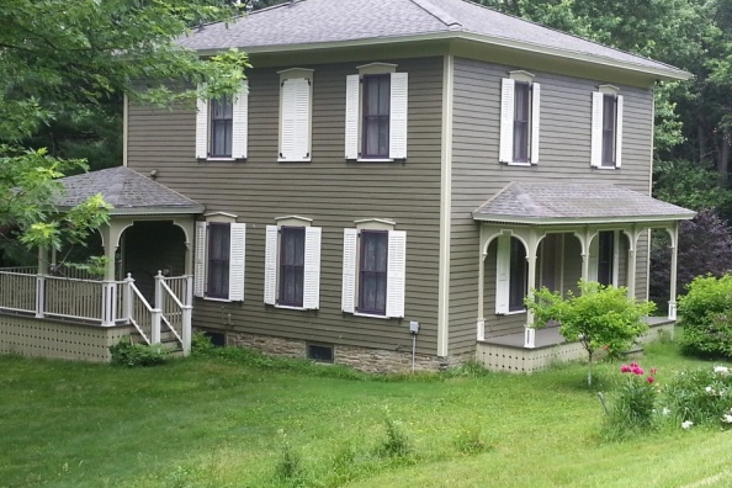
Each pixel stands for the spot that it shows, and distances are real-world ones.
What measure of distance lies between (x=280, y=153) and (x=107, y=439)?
7956 millimetres

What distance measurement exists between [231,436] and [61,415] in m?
3.40

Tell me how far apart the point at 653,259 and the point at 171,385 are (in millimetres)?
15987

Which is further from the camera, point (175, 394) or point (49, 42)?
point (175, 394)

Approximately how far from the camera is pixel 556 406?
14.4 meters

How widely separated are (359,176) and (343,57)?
229 cm

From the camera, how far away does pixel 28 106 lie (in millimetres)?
13804

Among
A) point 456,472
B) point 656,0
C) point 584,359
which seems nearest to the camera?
point 456,472

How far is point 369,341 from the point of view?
1855 centimetres

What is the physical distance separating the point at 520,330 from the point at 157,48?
9.55m

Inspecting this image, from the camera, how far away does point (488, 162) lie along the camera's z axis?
18.5m

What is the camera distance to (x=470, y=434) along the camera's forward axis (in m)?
11.4

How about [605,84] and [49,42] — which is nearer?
[49,42]

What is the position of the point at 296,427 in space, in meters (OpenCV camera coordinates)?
(-0.96, 2.51, 13.56)

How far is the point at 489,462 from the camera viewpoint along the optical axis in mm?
10385

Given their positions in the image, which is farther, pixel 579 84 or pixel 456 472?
pixel 579 84

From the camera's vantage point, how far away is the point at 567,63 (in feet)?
65.9

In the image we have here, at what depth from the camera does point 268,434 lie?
1323 cm

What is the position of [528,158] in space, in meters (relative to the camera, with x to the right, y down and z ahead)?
(3.22, -1.70, 19.59)

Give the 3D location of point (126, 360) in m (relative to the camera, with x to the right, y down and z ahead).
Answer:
(-4.50, 2.19, 18.50)

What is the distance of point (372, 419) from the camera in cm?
1378

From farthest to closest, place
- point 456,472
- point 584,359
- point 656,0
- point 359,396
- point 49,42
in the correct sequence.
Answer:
point 656,0 > point 584,359 > point 359,396 > point 49,42 > point 456,472

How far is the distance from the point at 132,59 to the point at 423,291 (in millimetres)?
6994
